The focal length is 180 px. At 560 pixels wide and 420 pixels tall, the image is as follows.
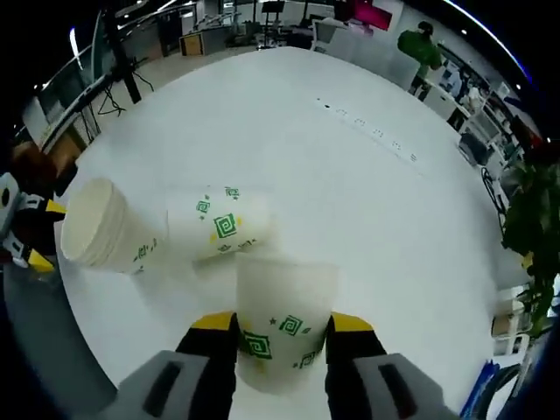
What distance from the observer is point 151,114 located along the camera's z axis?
0.965 feet

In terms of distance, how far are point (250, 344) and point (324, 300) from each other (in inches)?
1.72

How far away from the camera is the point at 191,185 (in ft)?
0.704

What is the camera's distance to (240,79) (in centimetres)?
36.3

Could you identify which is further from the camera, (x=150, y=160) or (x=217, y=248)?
(x=150, y=160)

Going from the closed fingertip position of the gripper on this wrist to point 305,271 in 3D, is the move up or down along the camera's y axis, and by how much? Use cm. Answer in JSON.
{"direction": "up", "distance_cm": 3.5}

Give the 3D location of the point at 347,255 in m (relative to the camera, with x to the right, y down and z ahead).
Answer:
(0.074, 0.034, 0.192)

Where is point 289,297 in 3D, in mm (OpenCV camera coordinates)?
(3, 31, 76)

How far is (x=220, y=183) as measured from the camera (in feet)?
0.716

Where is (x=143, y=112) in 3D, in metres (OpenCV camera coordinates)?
(-0.354, -0.290, 0.302)

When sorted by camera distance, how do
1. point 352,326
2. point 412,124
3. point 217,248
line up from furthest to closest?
point 412,124 > point 217,248 > point 352,326

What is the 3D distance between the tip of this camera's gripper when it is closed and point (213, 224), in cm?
8.4

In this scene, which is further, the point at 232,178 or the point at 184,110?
the point at 184,110

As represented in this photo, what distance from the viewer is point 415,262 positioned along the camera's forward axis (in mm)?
193

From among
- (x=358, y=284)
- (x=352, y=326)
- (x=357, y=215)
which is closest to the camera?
(x=352, y=326)

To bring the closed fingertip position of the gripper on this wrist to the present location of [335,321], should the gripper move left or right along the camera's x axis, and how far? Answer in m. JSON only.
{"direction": "right", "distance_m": 0.018}

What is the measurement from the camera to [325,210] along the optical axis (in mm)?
213

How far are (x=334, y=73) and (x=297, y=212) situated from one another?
57.8 centimetres

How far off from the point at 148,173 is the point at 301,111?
289 millimetres

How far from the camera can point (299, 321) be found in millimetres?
76

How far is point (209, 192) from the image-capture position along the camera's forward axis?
0.461 feet

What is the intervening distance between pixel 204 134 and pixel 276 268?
0.276m

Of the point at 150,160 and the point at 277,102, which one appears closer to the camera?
the point at 150,160

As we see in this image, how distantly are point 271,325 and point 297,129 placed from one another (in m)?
0.286

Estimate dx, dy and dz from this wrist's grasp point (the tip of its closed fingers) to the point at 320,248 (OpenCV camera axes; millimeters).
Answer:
(31, -31, 66)

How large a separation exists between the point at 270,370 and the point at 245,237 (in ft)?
0.331

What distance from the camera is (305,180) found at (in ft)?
0.749
